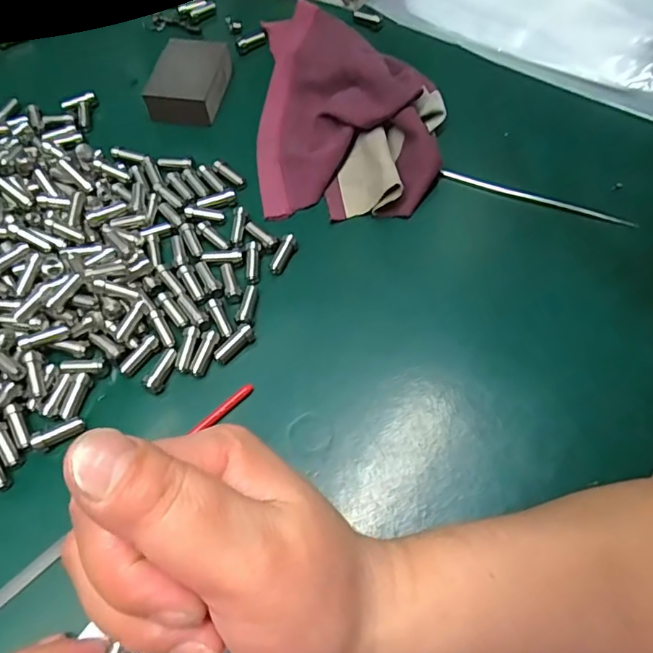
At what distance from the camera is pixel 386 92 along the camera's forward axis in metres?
0.376

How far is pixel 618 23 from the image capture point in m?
0.422

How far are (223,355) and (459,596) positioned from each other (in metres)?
0.189

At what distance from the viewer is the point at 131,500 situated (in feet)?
0.400

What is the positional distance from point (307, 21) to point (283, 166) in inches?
6.18

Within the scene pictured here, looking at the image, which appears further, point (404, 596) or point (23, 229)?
point (23, 229)

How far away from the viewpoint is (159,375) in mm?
306

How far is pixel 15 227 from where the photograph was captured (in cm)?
33.5

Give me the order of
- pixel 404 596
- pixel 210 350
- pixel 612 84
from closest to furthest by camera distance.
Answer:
pixel 404 596, pixel 210 350, pixel 612 84

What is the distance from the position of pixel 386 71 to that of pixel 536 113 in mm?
139

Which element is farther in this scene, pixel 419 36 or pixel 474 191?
pixel 419 36

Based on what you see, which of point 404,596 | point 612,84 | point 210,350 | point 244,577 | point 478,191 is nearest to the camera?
point 244,577

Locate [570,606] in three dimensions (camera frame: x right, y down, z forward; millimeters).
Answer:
(84, 96, 183)

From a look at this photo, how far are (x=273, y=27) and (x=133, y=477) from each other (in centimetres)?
45.6

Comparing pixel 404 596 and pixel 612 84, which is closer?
pixel 404 596

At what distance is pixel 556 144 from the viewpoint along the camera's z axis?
16.84 inches

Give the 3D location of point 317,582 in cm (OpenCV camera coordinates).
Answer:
(-0.2, 6.7, 14.0)

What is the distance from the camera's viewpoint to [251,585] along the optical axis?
0.420 feet

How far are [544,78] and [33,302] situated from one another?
1.360ft

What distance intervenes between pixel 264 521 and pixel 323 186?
28.3 centimetres

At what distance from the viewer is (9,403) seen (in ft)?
0.984

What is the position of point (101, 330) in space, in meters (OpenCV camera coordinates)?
(-0.136, 0.002, 0.321)

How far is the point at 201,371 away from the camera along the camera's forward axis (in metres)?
0.311
